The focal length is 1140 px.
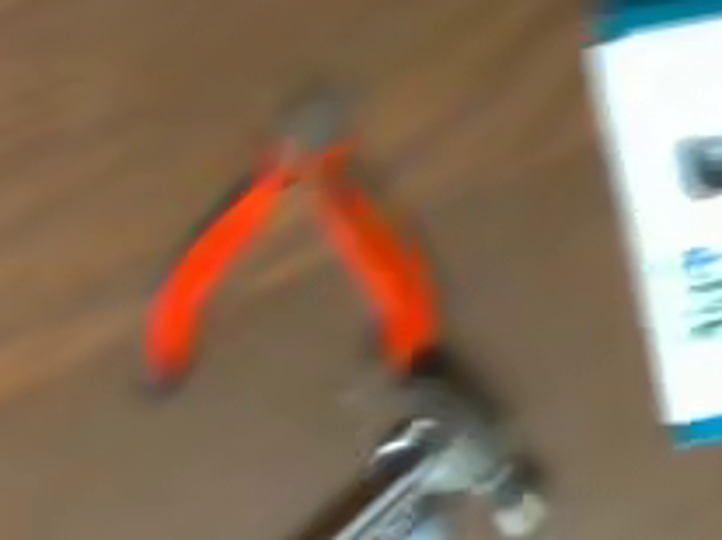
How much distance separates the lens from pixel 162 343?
0.366 meters

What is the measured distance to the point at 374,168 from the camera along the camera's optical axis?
360 millimetres

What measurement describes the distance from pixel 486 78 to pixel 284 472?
5.35 inches

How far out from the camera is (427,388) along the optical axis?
345 millimetres

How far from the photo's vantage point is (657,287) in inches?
12.72

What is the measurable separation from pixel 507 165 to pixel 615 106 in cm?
4.2

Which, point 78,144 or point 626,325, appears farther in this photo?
point 78,144

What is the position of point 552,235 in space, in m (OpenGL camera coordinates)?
(0.060, 0.011, -0.350)

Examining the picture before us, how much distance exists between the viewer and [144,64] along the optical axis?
374 mm

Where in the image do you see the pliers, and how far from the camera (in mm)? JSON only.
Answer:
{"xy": [367, 249], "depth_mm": 356}

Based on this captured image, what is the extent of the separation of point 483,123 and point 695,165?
0.070 m

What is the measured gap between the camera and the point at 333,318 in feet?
1.178

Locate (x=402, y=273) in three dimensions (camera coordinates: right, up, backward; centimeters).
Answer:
(1.4, -0.1, -35.4)

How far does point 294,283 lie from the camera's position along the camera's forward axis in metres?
0.362

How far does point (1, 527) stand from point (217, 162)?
125 mm

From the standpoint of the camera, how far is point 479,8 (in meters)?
0.359
